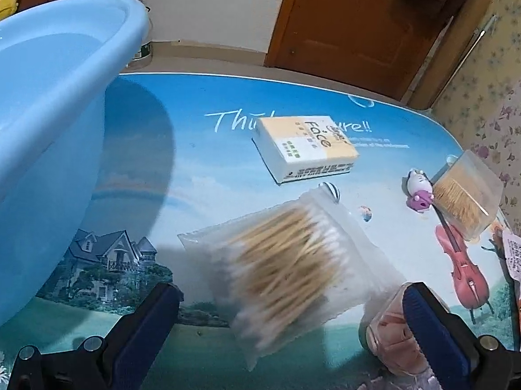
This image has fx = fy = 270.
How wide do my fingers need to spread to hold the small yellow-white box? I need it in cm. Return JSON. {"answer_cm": 6.4}
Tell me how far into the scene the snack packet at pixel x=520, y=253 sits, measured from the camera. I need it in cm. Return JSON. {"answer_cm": 19.9}
